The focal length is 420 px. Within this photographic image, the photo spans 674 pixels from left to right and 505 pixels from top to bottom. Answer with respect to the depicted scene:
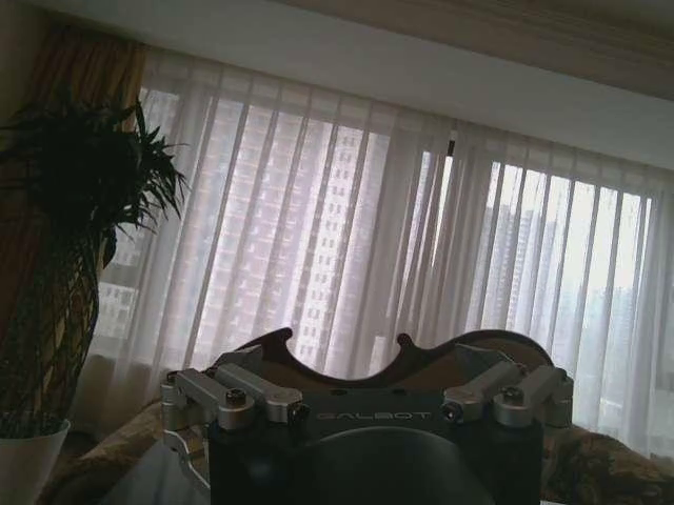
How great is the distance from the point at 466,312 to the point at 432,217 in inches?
25.13

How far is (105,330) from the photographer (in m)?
2.384

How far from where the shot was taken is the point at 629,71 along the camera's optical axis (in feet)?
6.017

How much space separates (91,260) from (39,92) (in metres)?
1.239

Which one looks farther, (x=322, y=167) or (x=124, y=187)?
(x=322, y=167)

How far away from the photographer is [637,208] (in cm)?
279.5

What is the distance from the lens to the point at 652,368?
2.710 metres

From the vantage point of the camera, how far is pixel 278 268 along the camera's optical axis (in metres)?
2.487

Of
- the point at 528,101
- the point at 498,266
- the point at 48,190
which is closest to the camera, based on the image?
the point at 48,190

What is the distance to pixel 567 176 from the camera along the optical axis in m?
2.764

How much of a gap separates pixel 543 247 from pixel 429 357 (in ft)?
4.235

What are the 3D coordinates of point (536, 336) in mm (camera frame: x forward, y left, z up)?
(2601, -1222, -492)

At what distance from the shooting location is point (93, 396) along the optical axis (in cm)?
236.1

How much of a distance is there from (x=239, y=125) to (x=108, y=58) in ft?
2.613

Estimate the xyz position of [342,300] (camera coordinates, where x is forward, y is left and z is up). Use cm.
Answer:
(251.7, -0.8, -25.7)

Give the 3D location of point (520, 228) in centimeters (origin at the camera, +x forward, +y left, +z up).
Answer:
(269.6, -116.3, 18.9)

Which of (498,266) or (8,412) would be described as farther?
(498,266)

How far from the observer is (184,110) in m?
2.514

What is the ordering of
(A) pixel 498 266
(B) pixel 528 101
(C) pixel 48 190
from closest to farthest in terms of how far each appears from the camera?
1. (C) pixel 48 190
2. (B) pixel 528 101
3. (A) pixel 498 266

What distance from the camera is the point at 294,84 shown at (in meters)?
2.570

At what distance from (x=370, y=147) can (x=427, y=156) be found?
1.222 ft

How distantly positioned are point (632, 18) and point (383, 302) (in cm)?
179.3

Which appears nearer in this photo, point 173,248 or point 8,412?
point 8,412
